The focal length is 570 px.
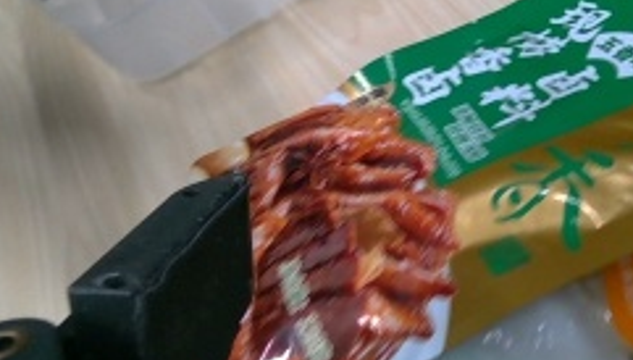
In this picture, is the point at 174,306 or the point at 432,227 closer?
the point at 174,306

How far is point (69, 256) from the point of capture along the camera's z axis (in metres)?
0.285

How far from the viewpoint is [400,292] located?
7.03 inches

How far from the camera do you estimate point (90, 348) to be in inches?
2.72

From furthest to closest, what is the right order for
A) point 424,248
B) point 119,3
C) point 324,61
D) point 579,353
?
point 119,3
point 324,61
point 424,248
point 579,353

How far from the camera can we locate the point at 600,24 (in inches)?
9.42

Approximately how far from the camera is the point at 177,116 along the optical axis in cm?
31.2

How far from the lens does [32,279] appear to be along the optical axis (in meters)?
0.284

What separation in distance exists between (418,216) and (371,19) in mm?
149

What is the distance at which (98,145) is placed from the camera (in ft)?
1.047

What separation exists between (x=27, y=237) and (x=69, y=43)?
0.138 metres

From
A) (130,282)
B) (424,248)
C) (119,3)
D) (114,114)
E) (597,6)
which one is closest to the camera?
(130,282)

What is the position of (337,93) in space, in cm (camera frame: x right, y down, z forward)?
(1.1, -4.2, 27.8)

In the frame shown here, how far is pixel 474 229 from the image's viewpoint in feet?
0.599

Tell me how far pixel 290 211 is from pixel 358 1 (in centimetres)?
14.8

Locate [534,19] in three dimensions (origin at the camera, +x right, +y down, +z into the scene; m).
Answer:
(0.107, -0.079, 0.264)

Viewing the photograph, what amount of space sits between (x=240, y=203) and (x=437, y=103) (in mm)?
167

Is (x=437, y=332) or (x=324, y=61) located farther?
(x=324, y=61)

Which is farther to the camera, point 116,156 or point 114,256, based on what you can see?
point 116,156

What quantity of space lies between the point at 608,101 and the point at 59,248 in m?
0.254

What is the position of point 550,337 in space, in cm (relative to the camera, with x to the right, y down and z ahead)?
(6.8, 4.6, 15.9)

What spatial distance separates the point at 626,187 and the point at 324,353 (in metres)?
0.108

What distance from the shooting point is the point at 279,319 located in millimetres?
191
